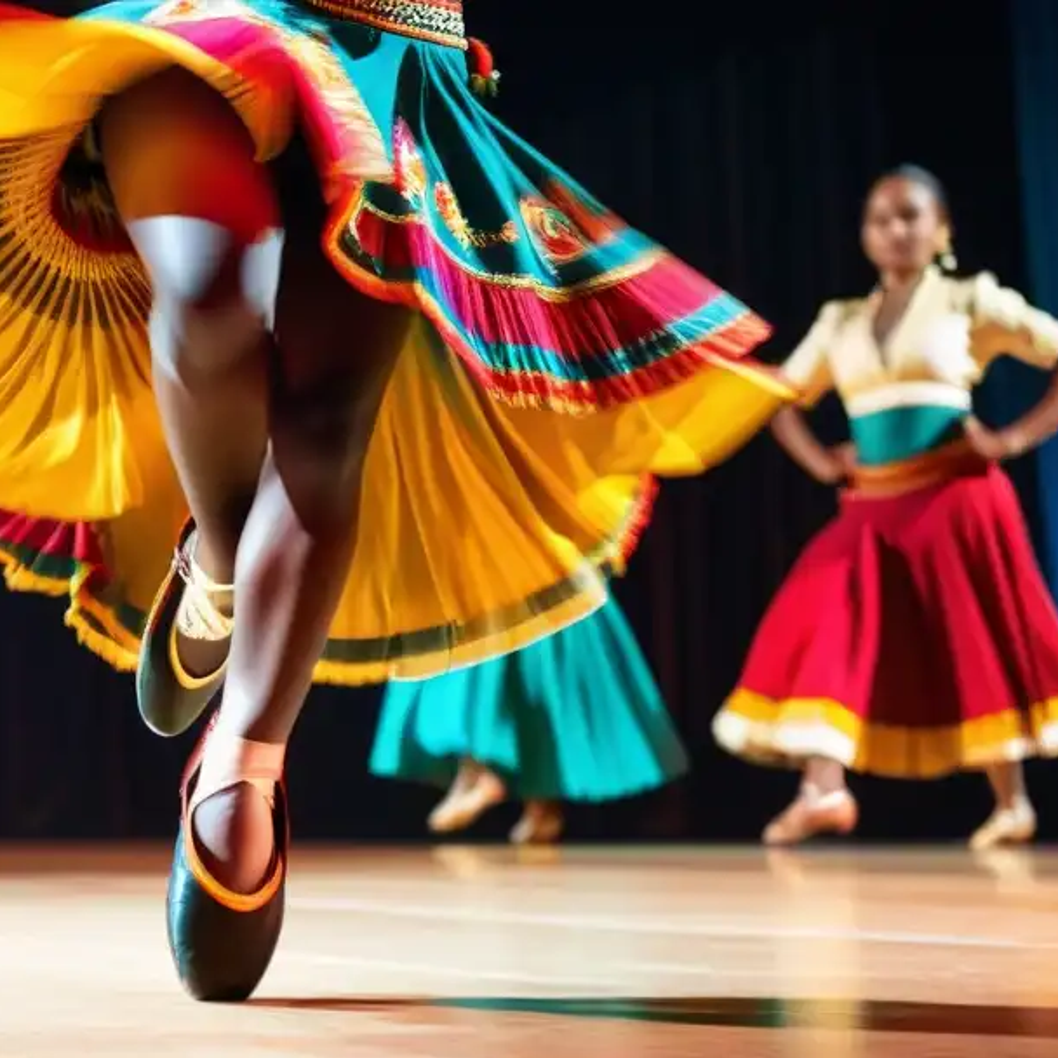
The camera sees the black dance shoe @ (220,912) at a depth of 9 ft.
